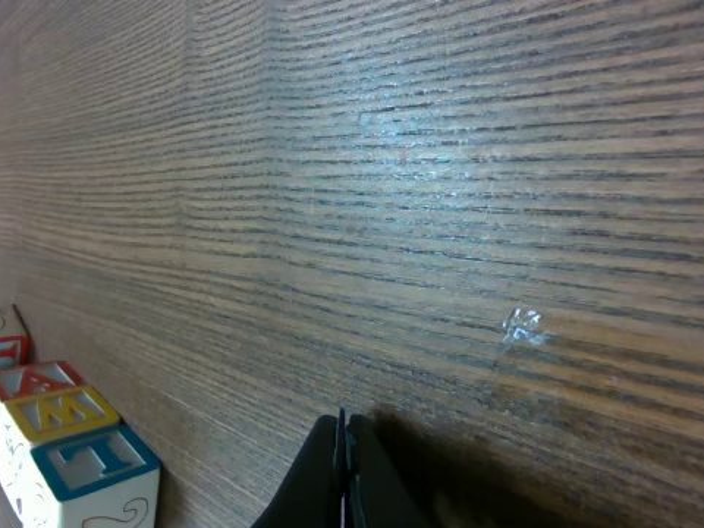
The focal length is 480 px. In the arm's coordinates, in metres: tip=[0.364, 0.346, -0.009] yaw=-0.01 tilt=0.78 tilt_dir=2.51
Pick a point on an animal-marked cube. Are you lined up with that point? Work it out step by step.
Animal-marked cube: at (94, 470)
Spot straight below the gripper: (360, 430)
Gap right in the picture ≈ -0.091 m
Gap up in the picture ≈ -0.029 m
Picture right, in the arm's axes = (cos(yaw), sin(yaw)) = (cos(-0.01), sin(-0.01)) = (1.000, -0.010)
Picture up, in the arm's axes = (-sin(yaw), cos(yaw)) = (0.010, 1.000)
Move = gap right · picture right + gap up · picture up = -0.091 · (1.000, -0.010) + (-0.029) · (0.010, 1.000) = (-0.091, -0.028) m
Target = tip + move = (0.364, 0.346) + (-0.091, -0.028) = (0.273, 0.318) m
Length of the move = √((-0.091)² + (-0.028)²) = 0.095 m
Lined up (within 0.02 m)? 0.095 ≥ 0.02, so no
